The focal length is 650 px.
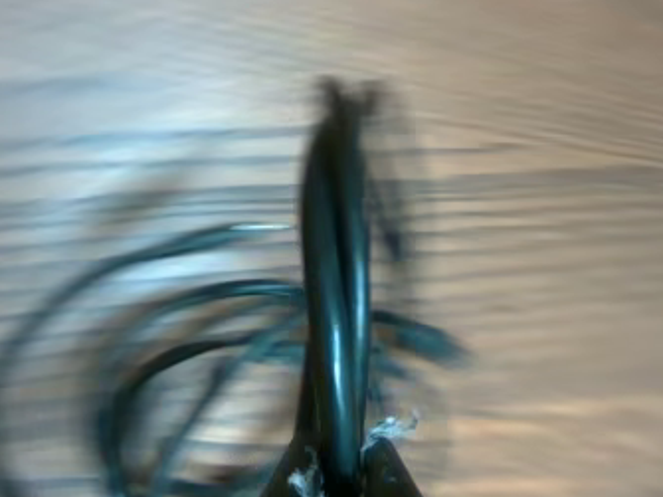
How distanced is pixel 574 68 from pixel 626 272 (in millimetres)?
102

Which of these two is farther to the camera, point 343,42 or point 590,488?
point 590,488

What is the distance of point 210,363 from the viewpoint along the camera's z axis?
223 mm

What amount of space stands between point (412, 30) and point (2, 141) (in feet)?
0.519

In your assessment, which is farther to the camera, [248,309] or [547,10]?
[547,10]

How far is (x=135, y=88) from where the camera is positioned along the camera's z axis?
0.704 ft

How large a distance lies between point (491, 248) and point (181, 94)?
0.466 ft

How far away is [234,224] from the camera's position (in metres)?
0.228

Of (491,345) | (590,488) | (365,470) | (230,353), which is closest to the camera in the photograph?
(365,470)

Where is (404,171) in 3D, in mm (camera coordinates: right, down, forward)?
(30, -31, 258)

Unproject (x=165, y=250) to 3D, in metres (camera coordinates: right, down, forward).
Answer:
(-0.055, 0.001, 0.217)

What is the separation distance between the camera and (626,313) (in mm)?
309

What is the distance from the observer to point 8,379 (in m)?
0.197

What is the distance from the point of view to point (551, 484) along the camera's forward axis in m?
0.286

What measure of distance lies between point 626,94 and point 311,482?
300mm

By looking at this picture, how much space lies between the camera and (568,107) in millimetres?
297

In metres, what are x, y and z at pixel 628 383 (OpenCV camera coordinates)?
(0.145, 0.065, 0.308)

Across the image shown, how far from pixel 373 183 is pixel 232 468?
0.117 m

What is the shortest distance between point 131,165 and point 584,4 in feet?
0.744

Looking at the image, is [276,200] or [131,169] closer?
[131,169]

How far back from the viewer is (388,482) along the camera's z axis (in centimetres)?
7.5

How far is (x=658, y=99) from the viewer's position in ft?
1.063

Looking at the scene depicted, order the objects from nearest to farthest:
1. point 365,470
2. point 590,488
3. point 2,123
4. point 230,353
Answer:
point 365,470
point 2,123
point 230,353
point 590,488
